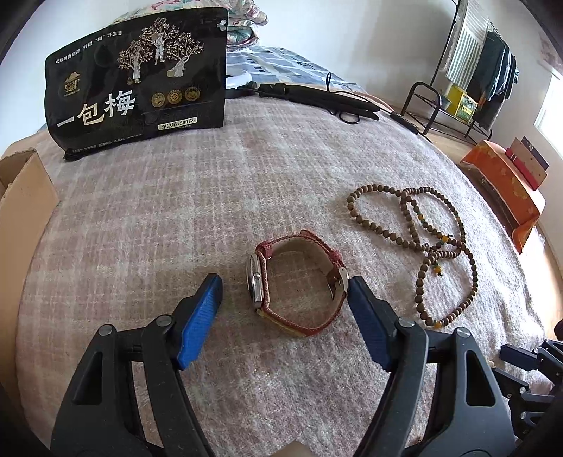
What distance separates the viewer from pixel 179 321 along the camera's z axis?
73 mm

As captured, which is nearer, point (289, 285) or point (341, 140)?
point (289, 285)

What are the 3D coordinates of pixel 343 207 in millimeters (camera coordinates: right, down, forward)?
(51, -12, 174)

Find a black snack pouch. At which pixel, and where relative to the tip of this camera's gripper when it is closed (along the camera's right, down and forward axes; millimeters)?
[138, 80], offset (-153, -185, 25)

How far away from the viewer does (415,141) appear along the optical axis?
1.026ft

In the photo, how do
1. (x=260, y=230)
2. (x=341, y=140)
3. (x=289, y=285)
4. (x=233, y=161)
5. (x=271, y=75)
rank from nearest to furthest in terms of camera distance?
1. (x=289, y=285)
2. (x=260, y=230)
3. (x=233, y=161)
4. (x=341, y=140)
5. (x=271, y=75)

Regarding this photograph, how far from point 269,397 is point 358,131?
319 mm

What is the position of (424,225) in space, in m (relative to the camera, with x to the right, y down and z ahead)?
(0.134, 0.003, 0.173)

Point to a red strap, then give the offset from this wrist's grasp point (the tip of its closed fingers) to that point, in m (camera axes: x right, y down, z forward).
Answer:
(299, 281), offset (0.011, 0.001, -0.002)

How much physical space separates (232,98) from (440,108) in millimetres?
1842

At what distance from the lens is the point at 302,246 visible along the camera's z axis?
0.433 feet

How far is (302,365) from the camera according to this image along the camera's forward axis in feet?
0.316

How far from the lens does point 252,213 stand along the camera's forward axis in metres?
0.155

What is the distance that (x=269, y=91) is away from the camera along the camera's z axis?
0.307 metres

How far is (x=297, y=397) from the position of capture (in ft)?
0.277

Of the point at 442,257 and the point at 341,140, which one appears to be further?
the point at 341,140

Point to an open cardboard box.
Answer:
(24, 197)

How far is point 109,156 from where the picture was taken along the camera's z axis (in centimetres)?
17.6

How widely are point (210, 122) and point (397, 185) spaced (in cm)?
22.2

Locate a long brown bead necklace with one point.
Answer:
[419, 288]

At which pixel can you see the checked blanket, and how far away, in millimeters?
[176, 211], 146 millimeters
